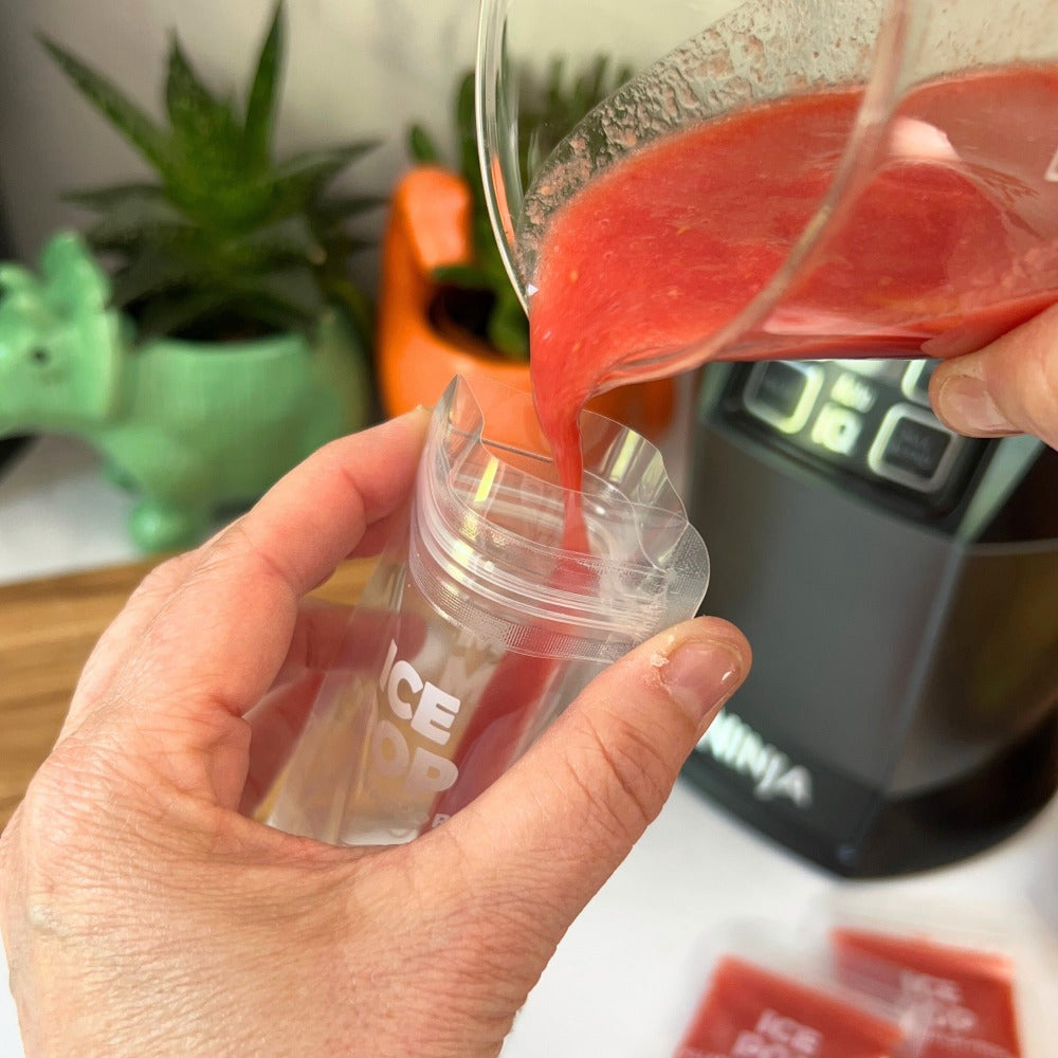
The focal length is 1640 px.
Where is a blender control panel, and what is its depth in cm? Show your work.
Pixel: (857, 424)
Edge pixels: (732, 376), (971, 467)
Span in pixels = sqrt((971 - 732)**2 + (467 - 376)**2) = 256 px
Actual span ~ 9.0 cm
Depth = focal length * actual span / span in pixels = 1640 * 9.0 / 256 = 57.7 cm
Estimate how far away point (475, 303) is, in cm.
82.9
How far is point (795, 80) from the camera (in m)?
0.494
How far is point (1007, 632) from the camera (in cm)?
59.3
